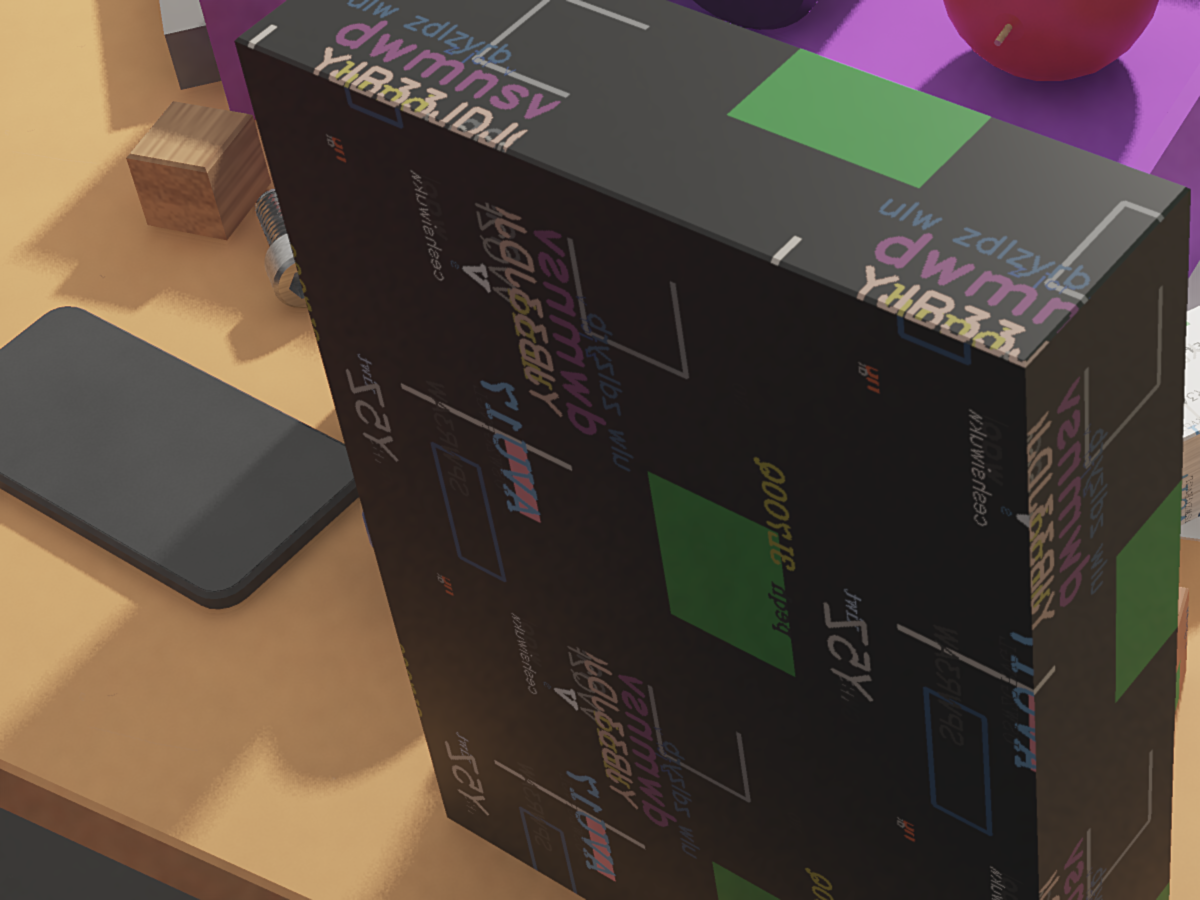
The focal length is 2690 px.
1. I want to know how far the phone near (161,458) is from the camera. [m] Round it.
0.91
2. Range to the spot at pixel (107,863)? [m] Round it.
1.65
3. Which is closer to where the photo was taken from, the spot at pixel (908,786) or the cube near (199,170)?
spot at pixel (908,786)
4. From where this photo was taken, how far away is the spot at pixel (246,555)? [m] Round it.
0.88
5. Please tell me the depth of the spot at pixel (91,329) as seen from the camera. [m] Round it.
0.97
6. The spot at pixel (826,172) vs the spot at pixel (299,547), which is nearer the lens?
spot at pixel (826,172)
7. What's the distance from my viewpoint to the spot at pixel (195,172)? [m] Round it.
0.99
